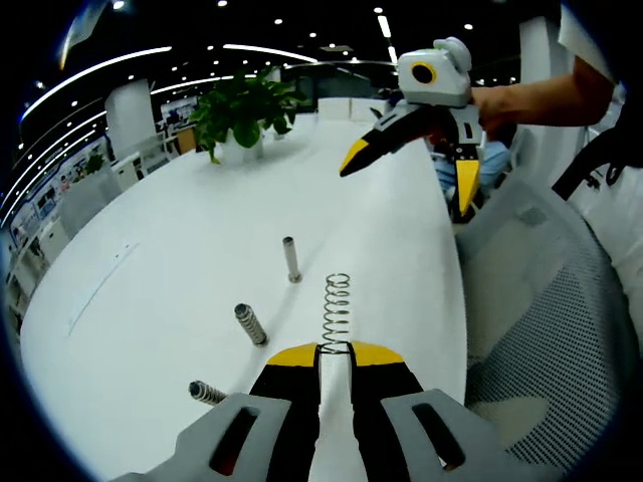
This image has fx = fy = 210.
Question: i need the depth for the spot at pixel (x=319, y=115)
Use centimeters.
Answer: Around 128.1 cm.

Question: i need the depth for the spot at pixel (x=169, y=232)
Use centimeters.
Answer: Around 33.6 cm.

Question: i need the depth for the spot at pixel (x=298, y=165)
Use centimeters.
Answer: Around 54.6 cm.

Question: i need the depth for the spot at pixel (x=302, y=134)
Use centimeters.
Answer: Around 89.0 cm.

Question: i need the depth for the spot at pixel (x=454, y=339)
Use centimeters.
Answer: Around 18.0 cm.

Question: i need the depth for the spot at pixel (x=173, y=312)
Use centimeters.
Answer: Around 20.6 cm.

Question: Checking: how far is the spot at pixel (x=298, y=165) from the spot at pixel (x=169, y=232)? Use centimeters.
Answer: Around 37.0 cm.

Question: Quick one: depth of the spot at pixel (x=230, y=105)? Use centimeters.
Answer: Around 41.8 cm.

